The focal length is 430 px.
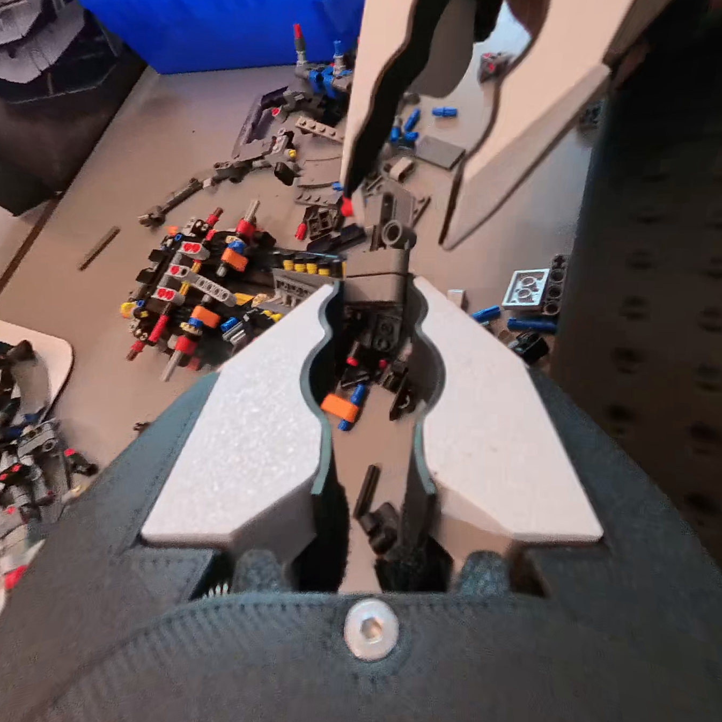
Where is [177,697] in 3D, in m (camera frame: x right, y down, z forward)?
(-0.019, 0.034, 0.048)

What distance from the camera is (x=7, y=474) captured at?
0.27 m

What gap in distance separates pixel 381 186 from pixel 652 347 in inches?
4.40

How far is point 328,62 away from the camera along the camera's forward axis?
33.4 centimetres

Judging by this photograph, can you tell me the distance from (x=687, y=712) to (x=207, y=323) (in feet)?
0.82

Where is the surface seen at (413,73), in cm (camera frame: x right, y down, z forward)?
(1.8, -9.7, 13.7)

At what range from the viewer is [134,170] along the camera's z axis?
0.41 m

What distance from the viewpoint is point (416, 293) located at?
120 mm

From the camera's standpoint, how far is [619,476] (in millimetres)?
71

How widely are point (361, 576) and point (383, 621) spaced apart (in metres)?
0.15

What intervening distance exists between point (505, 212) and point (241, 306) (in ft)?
0.52

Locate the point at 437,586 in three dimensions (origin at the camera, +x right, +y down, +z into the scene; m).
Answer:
(0.030, 0.086, 0.175)

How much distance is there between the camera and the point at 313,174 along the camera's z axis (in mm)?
289

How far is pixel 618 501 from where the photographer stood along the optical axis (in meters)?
0.07

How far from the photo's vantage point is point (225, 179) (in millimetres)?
337

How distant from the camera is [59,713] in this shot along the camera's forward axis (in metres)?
0.05
